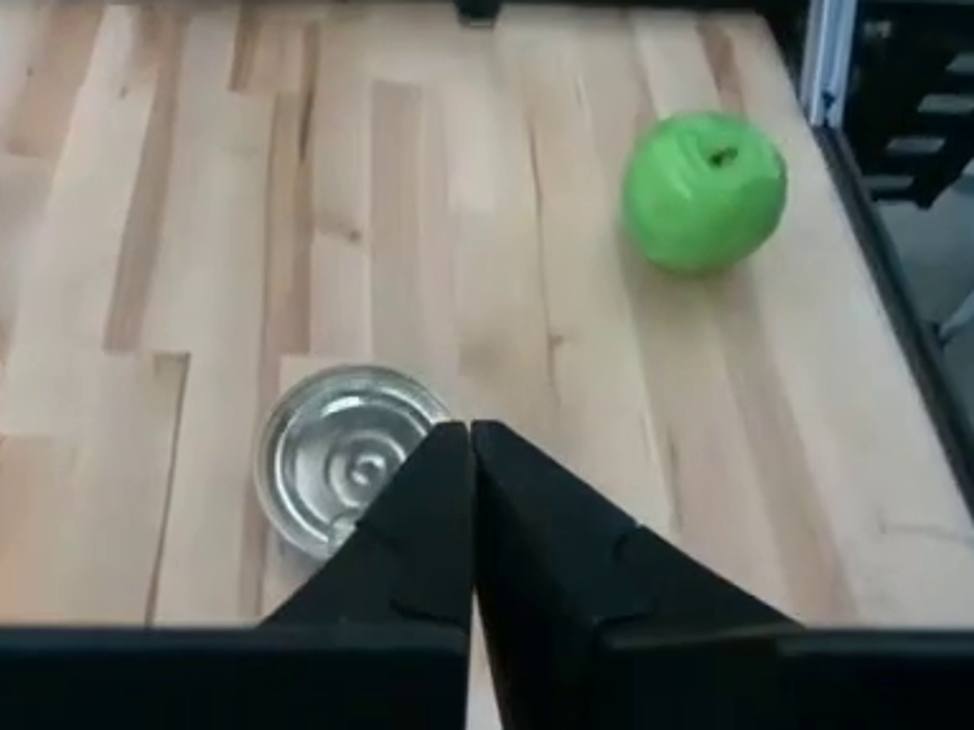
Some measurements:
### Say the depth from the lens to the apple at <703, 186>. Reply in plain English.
From where the picture was taken, the apple at <703, 186> is about 0.392 m away.

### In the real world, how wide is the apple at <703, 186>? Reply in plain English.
The apple at <703, 186> has a width of 0.075 m.

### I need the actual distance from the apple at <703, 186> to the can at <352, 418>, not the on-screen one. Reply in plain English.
The direct distance between the apple at <703, 186> and the can at <352, 418> works out to 0.199 m.

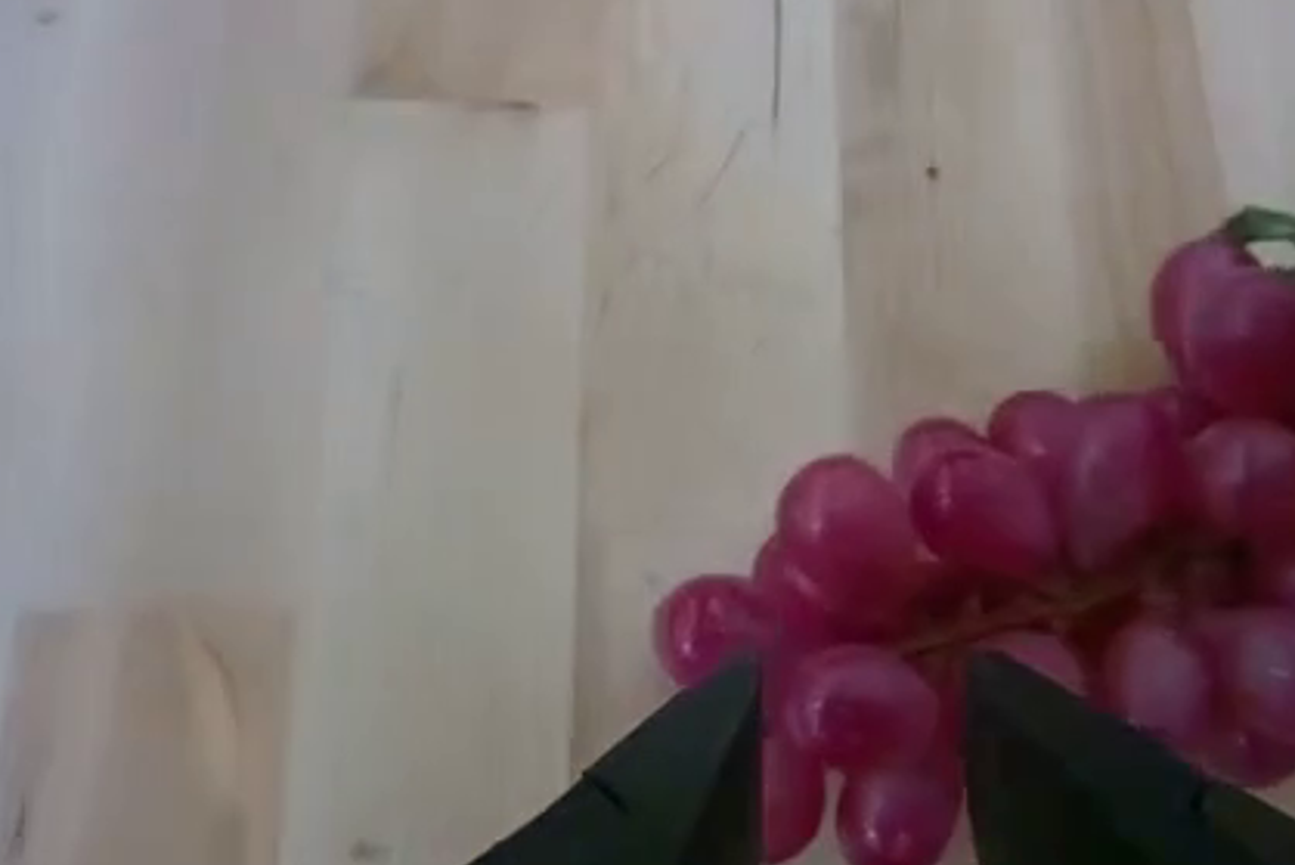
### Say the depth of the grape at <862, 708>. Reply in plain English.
From where the picture was taken, the grape at <862, 708> is about 0.122 m away.

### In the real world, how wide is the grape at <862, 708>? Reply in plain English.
The grape at <862, 708> has a width of 0.019 m.

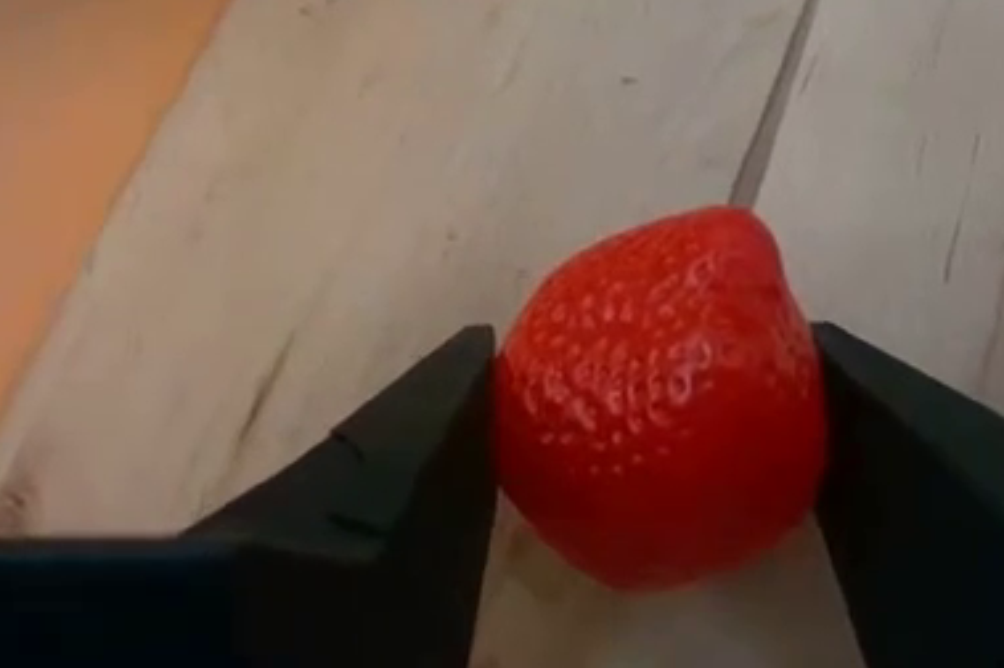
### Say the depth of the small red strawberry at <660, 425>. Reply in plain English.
From where the picture was taken, the small red strawberry at <660, 425> is about 0.078 m away.

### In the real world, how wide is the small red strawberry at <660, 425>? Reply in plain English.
The small red strawberry at <660, 425> has a width of 0.034 m.

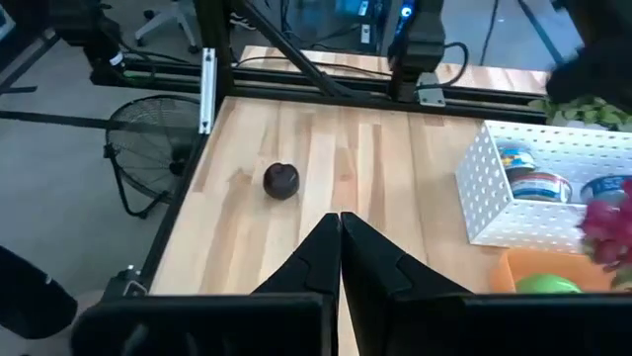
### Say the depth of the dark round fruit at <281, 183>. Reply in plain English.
From where the picture was taken, the dark round fruit at <281, 183> is about 0.485 m away.

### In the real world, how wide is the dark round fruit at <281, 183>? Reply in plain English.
The dark round fruit at <281, 183> has a width of 0.054 m.

